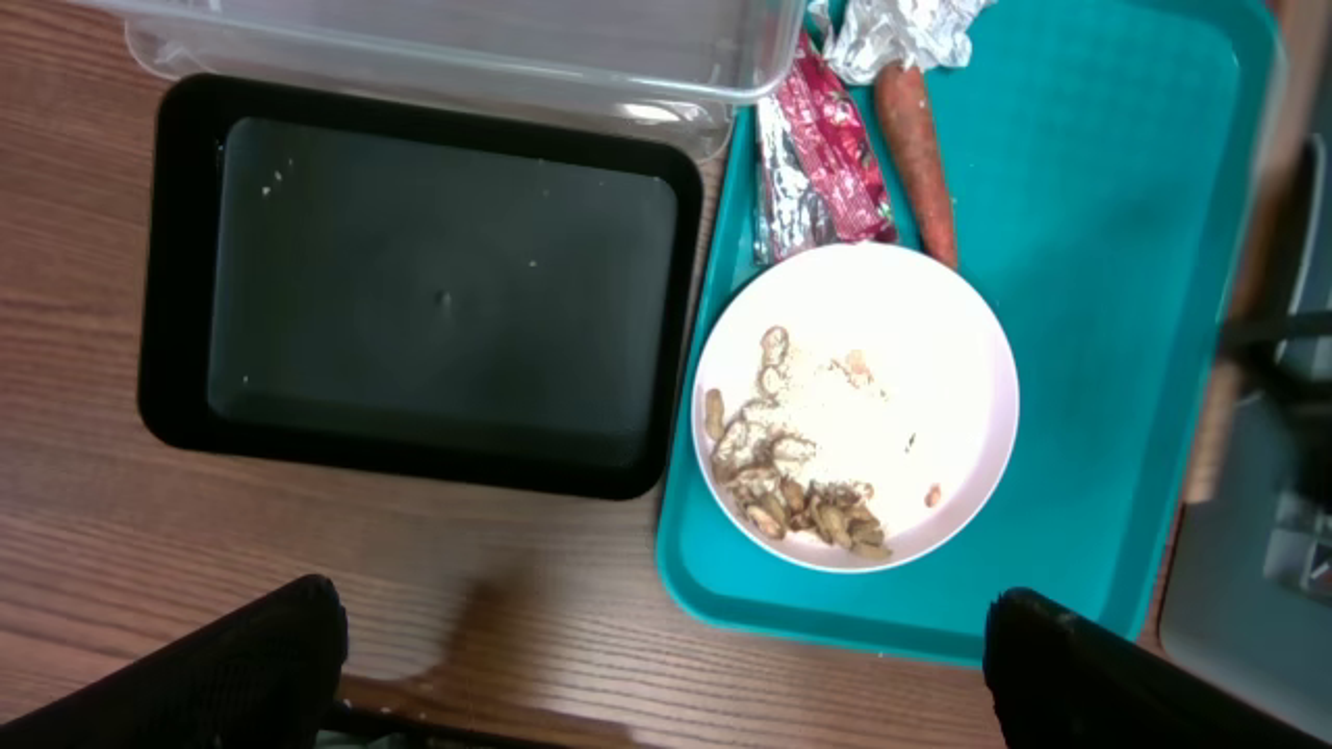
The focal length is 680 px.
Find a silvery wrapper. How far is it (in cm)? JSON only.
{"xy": [908, 32], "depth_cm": 34.9}
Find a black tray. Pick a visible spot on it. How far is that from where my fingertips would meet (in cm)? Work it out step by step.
Where the fingertips would meet: pixel (661, 615), depth ≈ 9.5 cm
Black tray: pixel (423, 261), depth ≈ 37.5 cm
Forward = object depth - fingertip depth = 37.5 - 9.5 = 28.0 cm
Right of the fingertips ≈ -13.5 cm
Down from the fingertips ≈ -9.8 cm
Distance = sqrt(forward^2 + right^2 + down^2) = sqrt(28.0^2 + (-13.5)^2 + (-9.8)^2) = 32.6 cm
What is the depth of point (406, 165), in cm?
36.9
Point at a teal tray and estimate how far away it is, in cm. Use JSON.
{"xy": [1104, 107], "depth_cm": 39.0}
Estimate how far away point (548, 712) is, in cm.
40.6
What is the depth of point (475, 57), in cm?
27.7
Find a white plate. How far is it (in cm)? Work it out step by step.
Pixel: (866, 298)
Edges: (855, 246), (855, 571)
Size in the image = 571 - 246 = 325 px
Physical size ≈ 18.4 cm
Distance = focal length * physical size / size in the image = 680 * 18.4 / 325 = 38.5 cm
